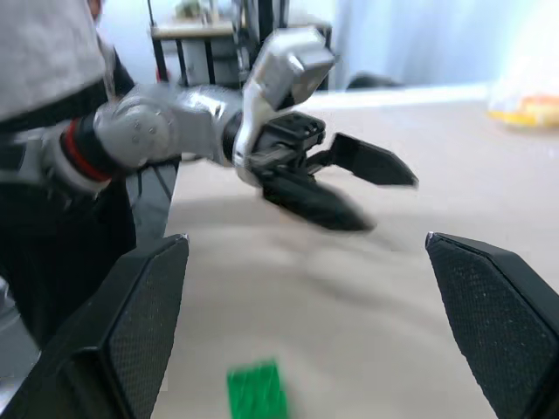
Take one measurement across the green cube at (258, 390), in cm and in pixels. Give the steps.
Real size ≈ 2.9 cm
Opposite edges: (228, 394), (283, 388)
Apparent size = √((283 − 228)² + (394 − 388)²) = 55 px
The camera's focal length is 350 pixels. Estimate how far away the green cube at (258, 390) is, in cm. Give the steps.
Depth = focal length × real size / apparent size = 350 × 2.9 / 55 = 18.5 cm
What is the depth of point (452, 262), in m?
0.09
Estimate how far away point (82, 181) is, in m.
0.31
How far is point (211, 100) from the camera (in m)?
0.28
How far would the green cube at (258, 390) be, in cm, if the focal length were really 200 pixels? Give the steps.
Depth = focal length × real size / apparent size = 200 × 2.9 / 55 = 10.5 cm
